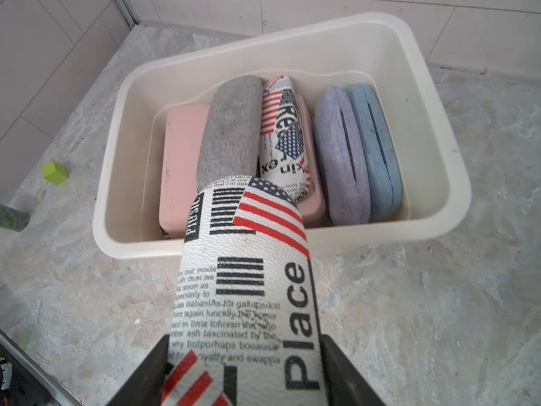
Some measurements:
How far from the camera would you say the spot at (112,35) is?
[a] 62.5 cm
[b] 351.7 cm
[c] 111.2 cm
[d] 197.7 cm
a
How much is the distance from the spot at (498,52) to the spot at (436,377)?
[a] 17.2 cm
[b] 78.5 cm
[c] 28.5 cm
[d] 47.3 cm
d
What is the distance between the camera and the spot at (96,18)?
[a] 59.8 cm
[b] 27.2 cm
a
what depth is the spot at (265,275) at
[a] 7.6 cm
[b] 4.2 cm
a
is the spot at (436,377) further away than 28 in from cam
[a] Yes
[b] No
b
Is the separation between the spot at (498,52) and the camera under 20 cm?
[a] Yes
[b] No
b
